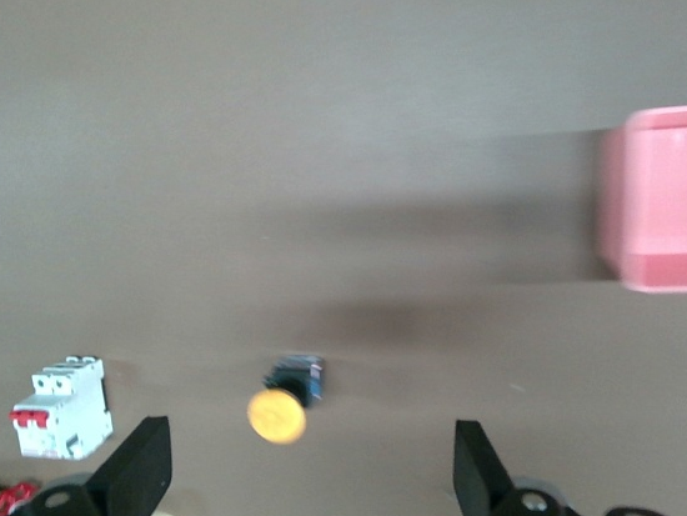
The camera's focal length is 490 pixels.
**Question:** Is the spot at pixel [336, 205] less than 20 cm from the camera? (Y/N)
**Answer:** N

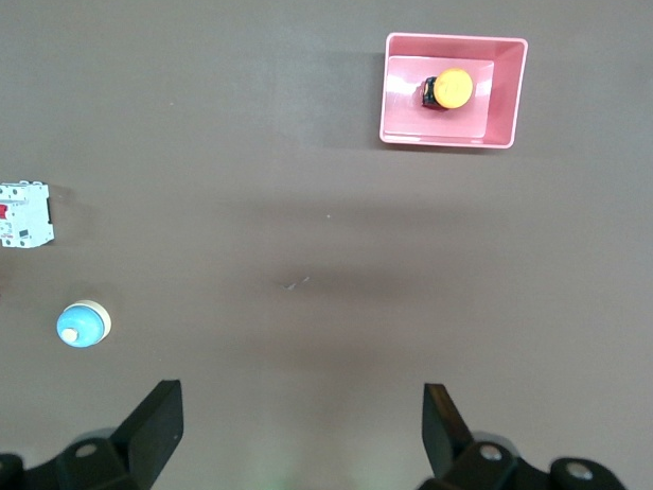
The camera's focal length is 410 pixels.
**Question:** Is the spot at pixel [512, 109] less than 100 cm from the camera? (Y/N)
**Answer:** Y

